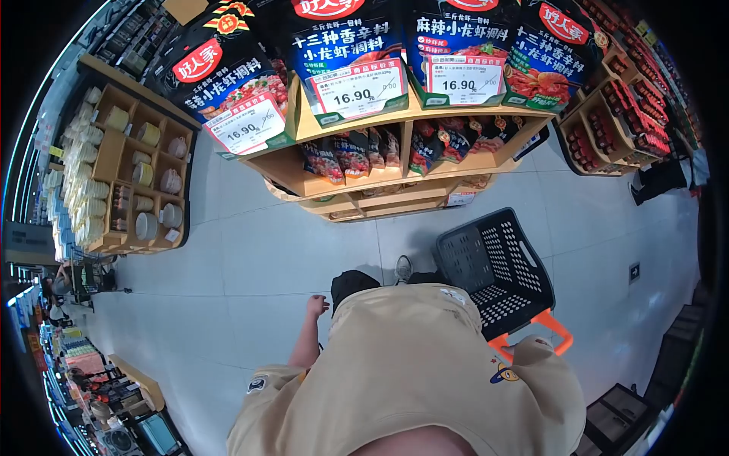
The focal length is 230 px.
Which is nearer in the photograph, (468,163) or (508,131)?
(508,131)

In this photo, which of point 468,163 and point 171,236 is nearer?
point 468,163

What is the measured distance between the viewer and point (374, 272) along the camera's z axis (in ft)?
4.689

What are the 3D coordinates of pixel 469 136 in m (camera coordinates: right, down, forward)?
(0.290, -0.270, 0.539)

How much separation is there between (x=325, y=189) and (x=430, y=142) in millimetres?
397

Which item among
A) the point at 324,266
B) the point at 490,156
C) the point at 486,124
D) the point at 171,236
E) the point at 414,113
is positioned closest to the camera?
the point at 414,113

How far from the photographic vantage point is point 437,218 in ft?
4.996

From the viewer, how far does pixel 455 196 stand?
103.0 cm

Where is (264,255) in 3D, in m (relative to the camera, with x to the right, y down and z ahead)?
(-0.661, 0.126, 1.508)

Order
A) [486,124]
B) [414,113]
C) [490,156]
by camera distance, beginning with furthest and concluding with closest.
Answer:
[490,156]
[486,124]
[414,113]

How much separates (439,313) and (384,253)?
109.3 centimetres

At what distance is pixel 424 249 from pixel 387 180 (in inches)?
29.65

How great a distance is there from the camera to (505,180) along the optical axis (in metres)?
1.550

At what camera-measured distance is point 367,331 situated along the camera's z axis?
331 mm

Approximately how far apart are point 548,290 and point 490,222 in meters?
0.497

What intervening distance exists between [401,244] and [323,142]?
95.7cm

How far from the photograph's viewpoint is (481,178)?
0.922m

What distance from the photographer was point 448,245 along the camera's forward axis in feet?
4.317

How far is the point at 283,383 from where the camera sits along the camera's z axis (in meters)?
0.250

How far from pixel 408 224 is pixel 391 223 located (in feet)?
0.387

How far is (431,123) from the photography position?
48.4cm

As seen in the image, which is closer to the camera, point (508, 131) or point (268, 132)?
point (268, 132)

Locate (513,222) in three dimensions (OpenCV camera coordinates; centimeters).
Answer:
(65.8, -6.3, 85.2)
